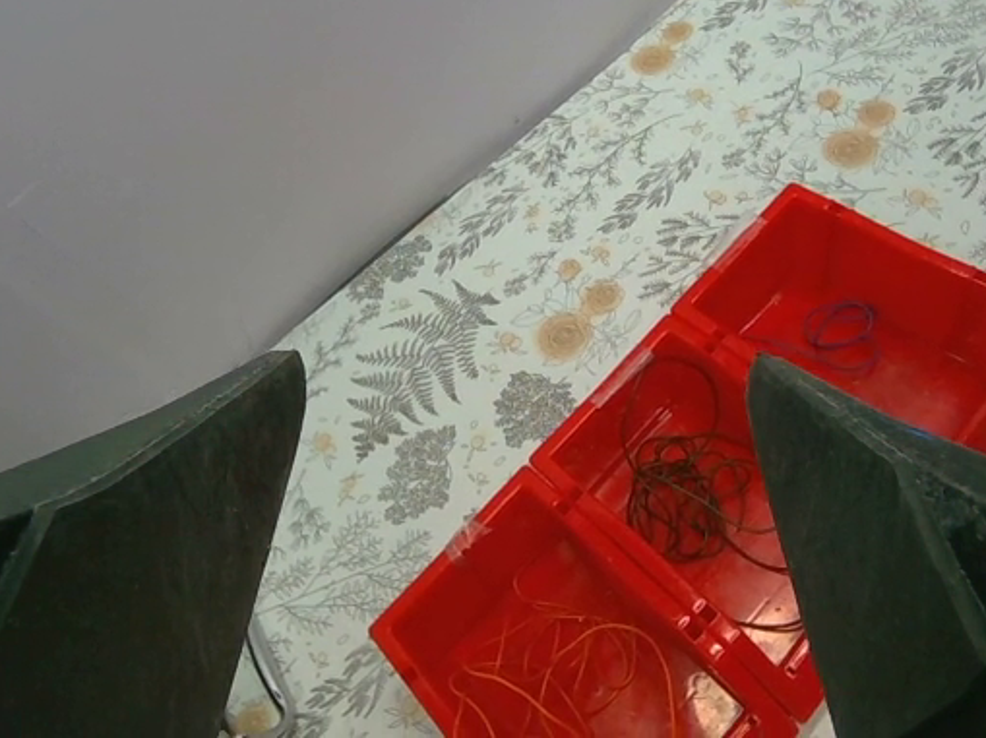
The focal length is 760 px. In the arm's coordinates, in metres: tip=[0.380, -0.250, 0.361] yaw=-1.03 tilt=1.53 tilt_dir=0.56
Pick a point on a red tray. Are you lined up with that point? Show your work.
Red tray: pixel (477, 613)
Going straight down, the gripper lands at: (684, 669)
Offset right in the image: about -0.114 m
Offset up in the image: about 0.033 m
Image right, in the arm's axes = (cos(yaw), sin(yaw)) = (cos(-1.03), sin(-1.03)) = (0.515, -0.857)
Image up, in the arm's axes = (-sin(yaw), cos(yaw)) = (0.857, 0.515)
Move = offset right * image right + offset up * image up = -0.114 * (0.515, -0.857) + 0.033 * (0.857, 0.515) = (-0.030, 0.115) m
New position = tip + move = (0.380, -0.250) + (-0.030, 0.115) = (0.350, -0.135) m
Distance to move = sqrt((-0.030)^2 + 0.115^2) = 0.119 m
Lined up (within 0.02 m)? 0.119 >= 0.02, so no
